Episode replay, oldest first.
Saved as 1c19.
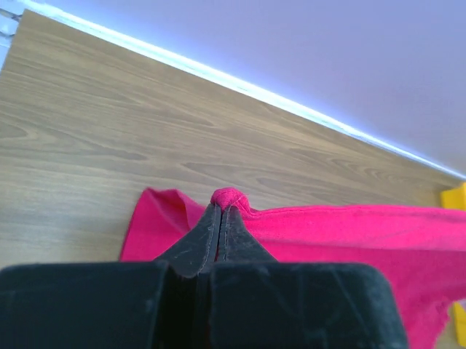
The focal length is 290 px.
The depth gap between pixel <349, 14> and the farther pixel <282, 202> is 13.3 cm.
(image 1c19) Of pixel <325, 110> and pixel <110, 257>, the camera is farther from pixel <325, 110>.
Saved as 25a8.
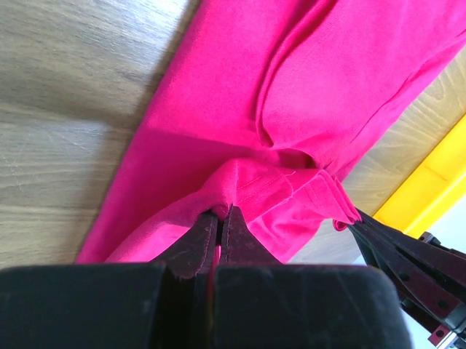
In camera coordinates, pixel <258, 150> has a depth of 20.9 cm.
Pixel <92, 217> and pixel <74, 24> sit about 11.0 cm from each other.
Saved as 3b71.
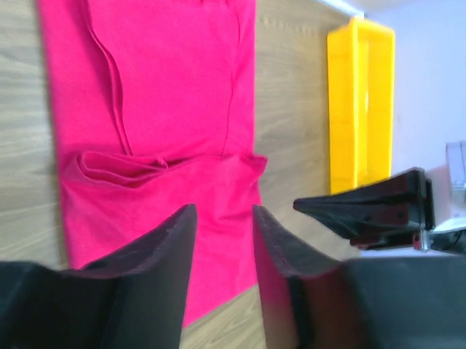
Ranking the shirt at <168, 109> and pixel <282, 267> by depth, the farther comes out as the shirt at <168, 109>.
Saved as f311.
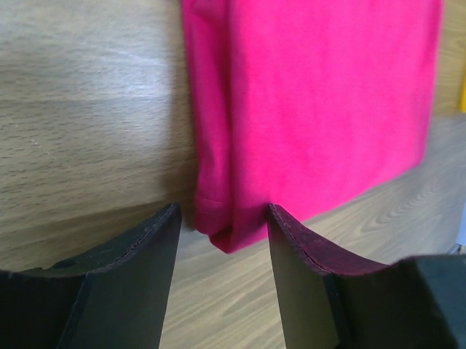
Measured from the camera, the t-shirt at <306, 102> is 17.8 cm away.
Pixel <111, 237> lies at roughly 13.6 cm from the camera.
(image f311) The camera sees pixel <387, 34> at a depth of 23.8 cm.
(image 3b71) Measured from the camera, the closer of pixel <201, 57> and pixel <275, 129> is pixel <201, 57>.
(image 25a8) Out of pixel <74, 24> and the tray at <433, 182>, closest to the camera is pixel <74, 24>.
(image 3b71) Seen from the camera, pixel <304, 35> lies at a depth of 50.3 cm.
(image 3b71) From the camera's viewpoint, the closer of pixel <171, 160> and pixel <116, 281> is pixel <116, 281>.
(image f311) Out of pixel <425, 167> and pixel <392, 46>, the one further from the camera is pixel <425, 167>.
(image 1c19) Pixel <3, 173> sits 30.6 cm from the camera.
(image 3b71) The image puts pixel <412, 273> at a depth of 3.3 cm.
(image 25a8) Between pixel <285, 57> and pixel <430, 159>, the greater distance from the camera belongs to pixel <430, 159>.
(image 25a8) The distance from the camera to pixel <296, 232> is 31.7 cm.
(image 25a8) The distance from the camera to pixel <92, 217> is 17.5 cm.
